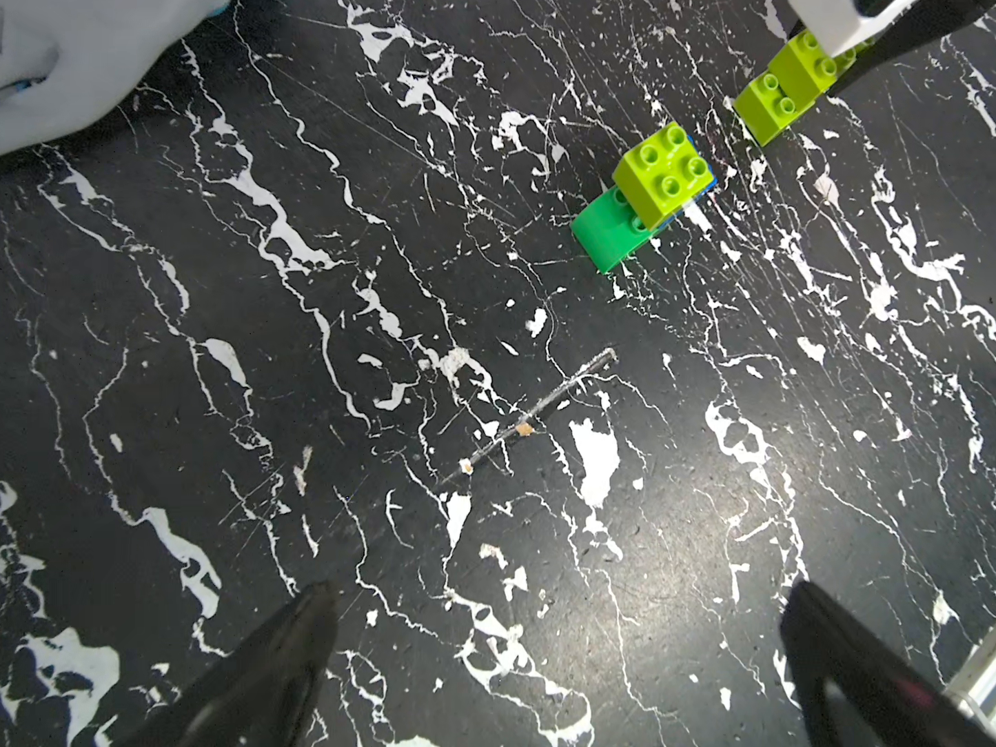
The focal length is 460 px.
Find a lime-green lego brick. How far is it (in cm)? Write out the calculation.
Position in the image: (663, 174)
Endpoints: (628, 200), (696, 152)
Apparent size = √((696 - 628)² + (200 - 152)²) = 83 px
Real size ≈ 3.6 cm
Depth = focal length × real size / apparent size = 460 × 3.6 / 83 = 20.0 cm
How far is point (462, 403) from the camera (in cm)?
23.4
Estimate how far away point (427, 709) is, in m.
0.21
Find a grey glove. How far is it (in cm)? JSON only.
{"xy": [65, 16], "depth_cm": 19.9}
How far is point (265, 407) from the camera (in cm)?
21.7
